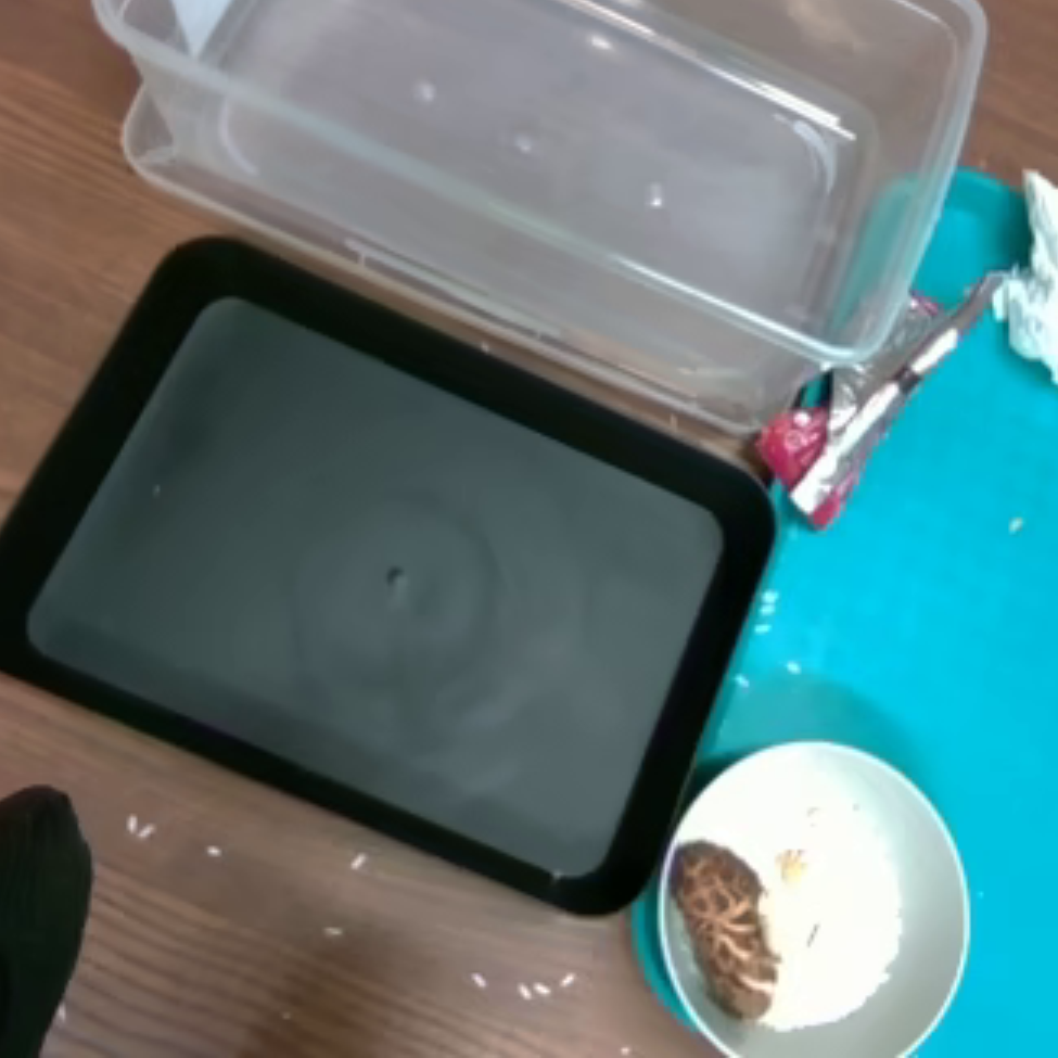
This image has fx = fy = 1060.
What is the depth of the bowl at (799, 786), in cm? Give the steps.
Real size ≈ 12.2 cm
Edges: (659, 900), (965, 900)
Size in pixels = 965 - 659 = 306 px
Distance from the camera = focal length × real size / size in pixels = 1060 × 12.2 / 306 = 42.3 cm
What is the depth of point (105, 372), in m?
0.428
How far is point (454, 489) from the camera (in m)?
0.445
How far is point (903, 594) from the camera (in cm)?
47.3
